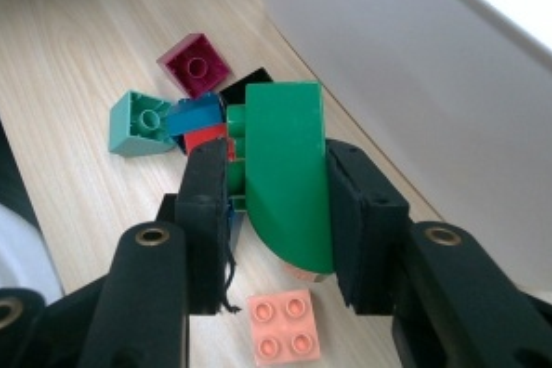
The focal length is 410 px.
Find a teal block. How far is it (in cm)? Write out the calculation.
Position in the image: (140, 138)
Opposite edges: (141, 93), (141, 155)
Apparent size = 155 - 93 = 62 px
Actual size ≈ 3.8 cm
Distance = focal length · actual size / apparent size = 410 · 3.8 / 62 = 25.1 cm
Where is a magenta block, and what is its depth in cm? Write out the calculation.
Position in the image: (192, 62)
Opposite edges: (176, 81), (215, 49)
Apparent size = √((215 - 176)² + (81 - 49)²) = 50 px
Actual size ≈ 3.3 cm
Distance = focal length · actual size / apparent size = 410 · 3.3 / 50 = 27.1 cm
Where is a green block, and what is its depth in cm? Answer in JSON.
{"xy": [283, 125], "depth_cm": 10.8}
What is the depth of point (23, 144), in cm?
27.9
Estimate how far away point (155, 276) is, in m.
0.060
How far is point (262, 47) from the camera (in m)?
0.278
